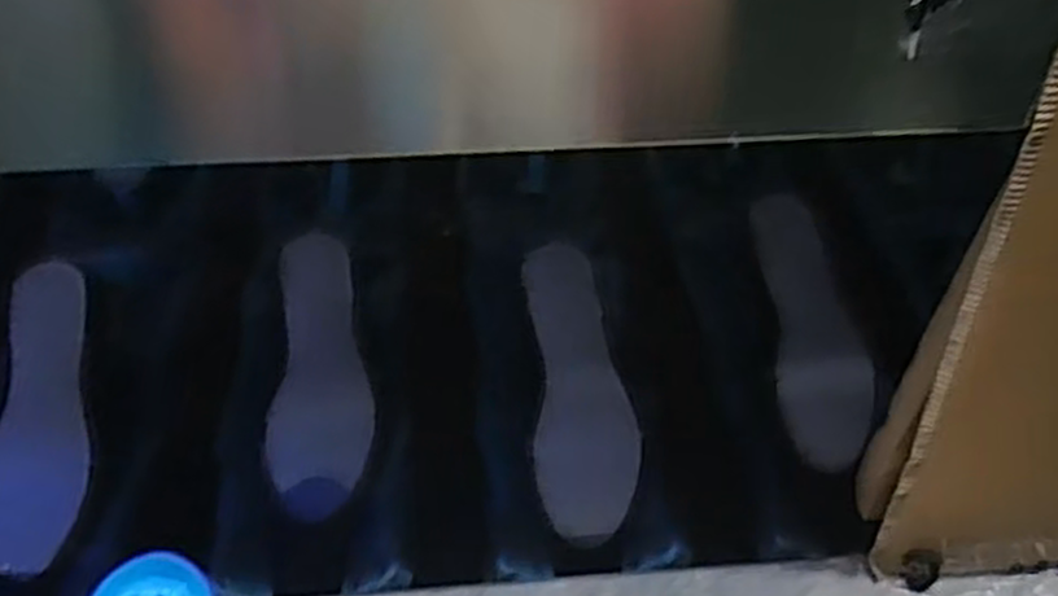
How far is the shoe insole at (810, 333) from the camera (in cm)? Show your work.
Endpoints: (793, 194), (835, 472)
Actual size: about 22.2 cm
Apparent size = sqrt((835 - 793)^2 + (472 - 194)^2) = 281 px
Focal length: about 1000 px
Depth = focal length * actual size / apparent size = 1000 * 22.2 / 281 = 79.0 cm
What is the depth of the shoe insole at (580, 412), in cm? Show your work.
Endpoints: (573, 245), (592, 545)
Actual size: about 22.2 cm
Apparent size = sqrt((592 - 573)^2 + (545 - 245)^2) = 301 px
Depth = focal length * actual size / apparent size = 1000 * 22.2 / 301 = 73.8 cm
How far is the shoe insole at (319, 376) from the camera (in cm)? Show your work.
Endpoints: (334, 237), (313, 521)
Actual size: about 21.4 cm
Apparent size = sqrt((334 - 313)^2 + (521 - 237)^2) = 285 px
Depth = focal length * actual size / apparent size = 1000 * 21.4 / 285 = 75.1 cm
